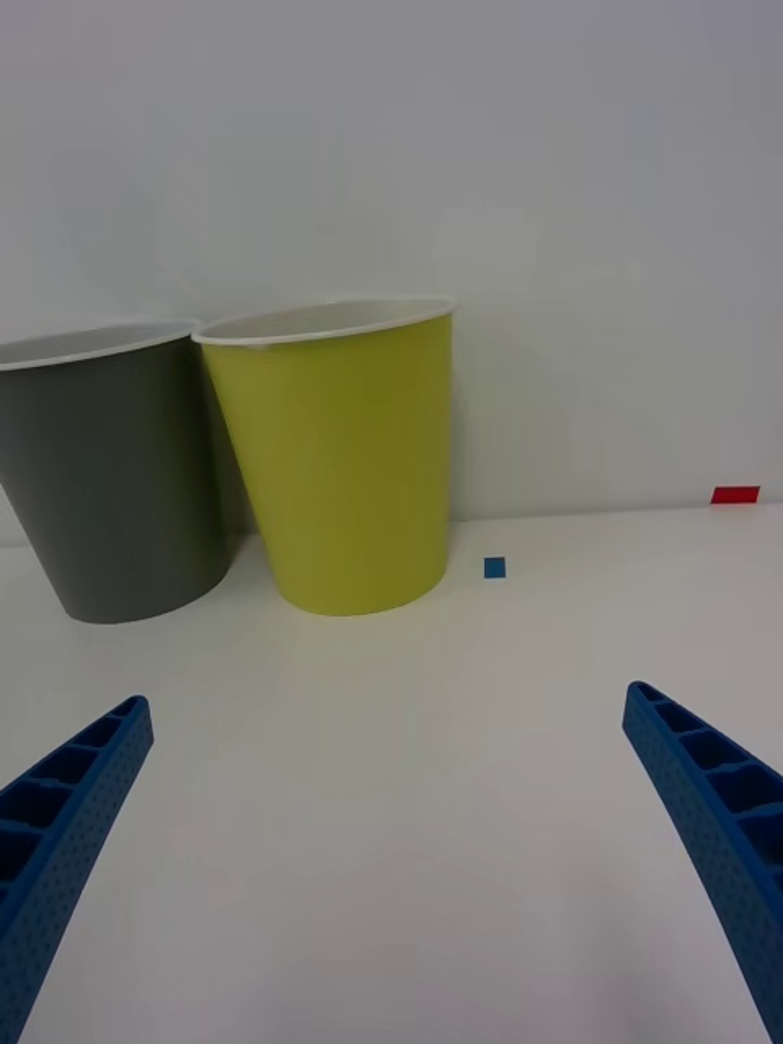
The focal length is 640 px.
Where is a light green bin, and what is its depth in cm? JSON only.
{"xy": [341, 465], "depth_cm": 46.2}
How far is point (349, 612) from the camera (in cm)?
53.0
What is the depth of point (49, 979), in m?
0.283
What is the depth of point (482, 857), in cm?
31.7
